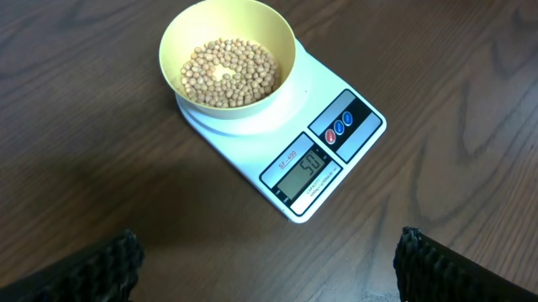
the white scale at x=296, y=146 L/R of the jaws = right
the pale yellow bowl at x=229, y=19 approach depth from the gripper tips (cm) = 23.7
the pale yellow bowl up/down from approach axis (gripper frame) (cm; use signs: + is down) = -7.1
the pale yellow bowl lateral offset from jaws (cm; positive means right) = -4.3
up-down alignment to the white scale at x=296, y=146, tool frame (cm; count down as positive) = 4.4
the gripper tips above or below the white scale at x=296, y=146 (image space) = below
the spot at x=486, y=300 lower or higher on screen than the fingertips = lower
